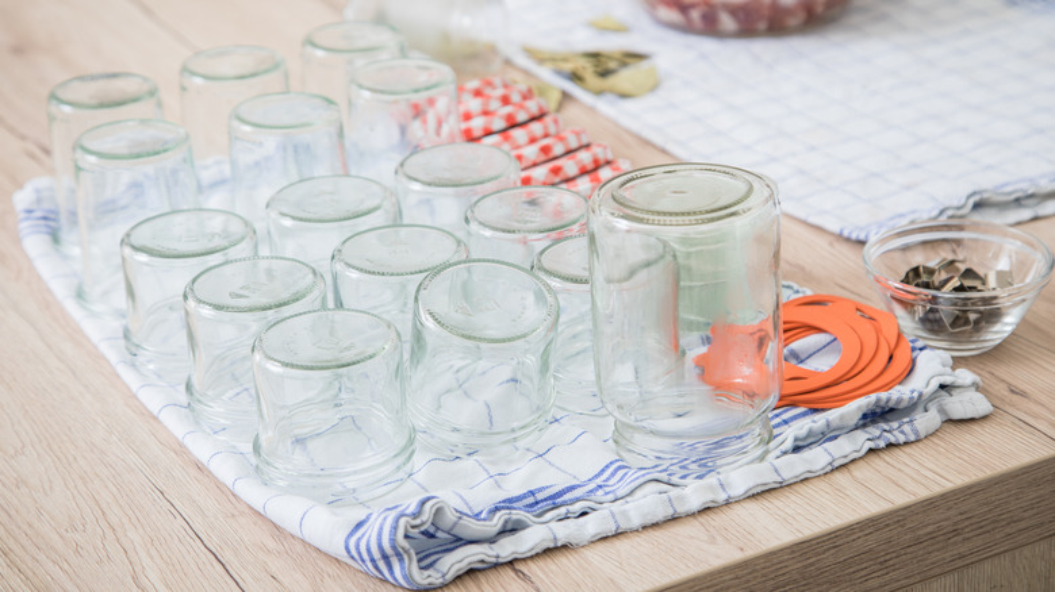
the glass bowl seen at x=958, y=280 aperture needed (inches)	3.9
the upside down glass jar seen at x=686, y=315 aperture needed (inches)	3.4
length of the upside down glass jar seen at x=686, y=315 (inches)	5.8
